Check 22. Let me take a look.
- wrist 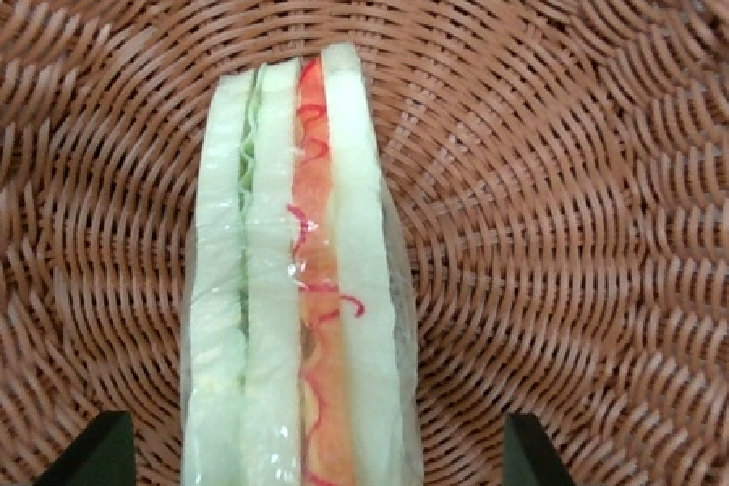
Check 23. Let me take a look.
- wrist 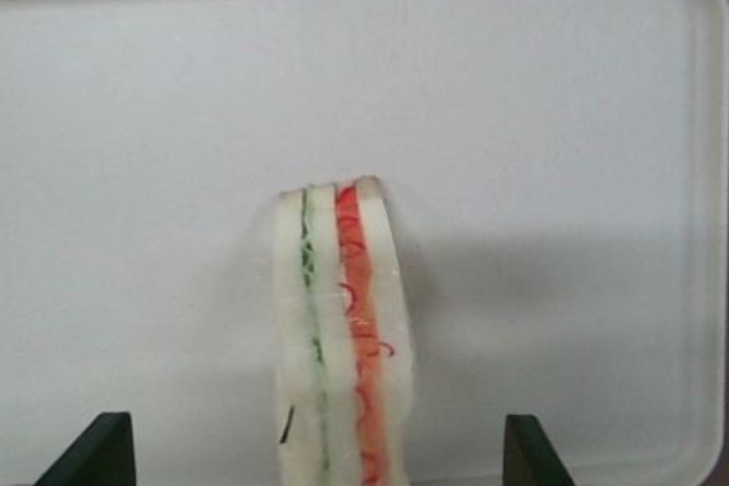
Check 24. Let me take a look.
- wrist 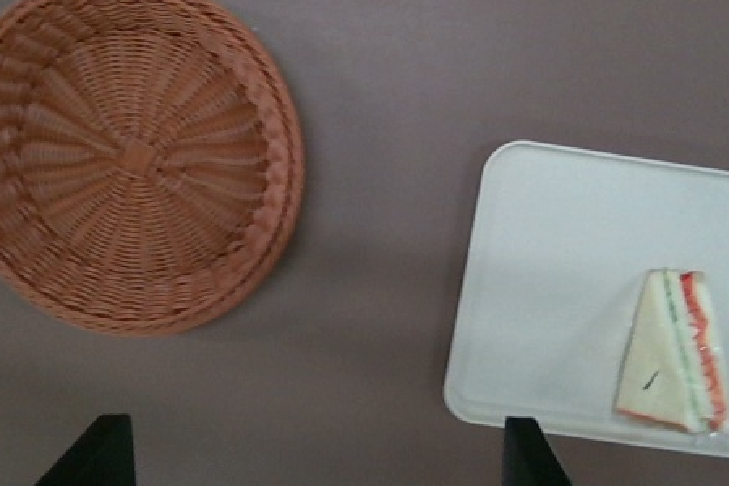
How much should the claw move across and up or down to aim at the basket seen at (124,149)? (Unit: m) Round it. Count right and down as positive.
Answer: (-0.20, -0.05)
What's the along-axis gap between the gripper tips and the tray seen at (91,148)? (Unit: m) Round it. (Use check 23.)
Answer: 0.13
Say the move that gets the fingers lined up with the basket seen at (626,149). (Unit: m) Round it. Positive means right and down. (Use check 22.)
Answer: (0.10, -0.07)
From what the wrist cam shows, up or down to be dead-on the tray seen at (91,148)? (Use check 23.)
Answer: up
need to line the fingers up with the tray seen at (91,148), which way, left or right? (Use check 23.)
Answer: left
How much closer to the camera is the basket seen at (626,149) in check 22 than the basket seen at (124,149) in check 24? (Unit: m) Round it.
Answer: 0.33
